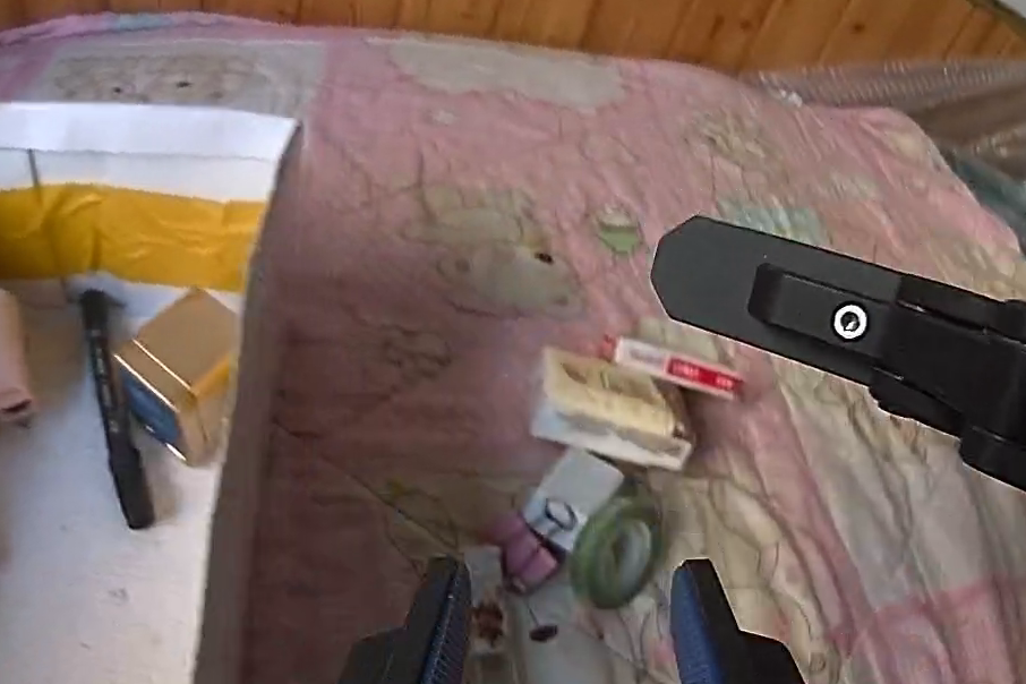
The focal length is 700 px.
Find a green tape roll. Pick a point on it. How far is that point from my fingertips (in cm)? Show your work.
Where the fingertips would meet: at (563, 574), depth ≈ 13.1 cm
Green tape roll: at (614, 558), depth ≈ 29.6 cm
Ahead = object depth - fingertip depth = 29.6 - 13.1 = 16.5 cm
Right of the fingertips ≈ 2.2 cm
Down from the fingertips ≈ 3.7 cm
Distance = √(ahead² + right² + down²) = √(16.5² + 2.2² + 3.7²) = 17.1 cm
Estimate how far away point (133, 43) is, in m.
0.459
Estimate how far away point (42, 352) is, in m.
0.276
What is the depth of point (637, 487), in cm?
34.2
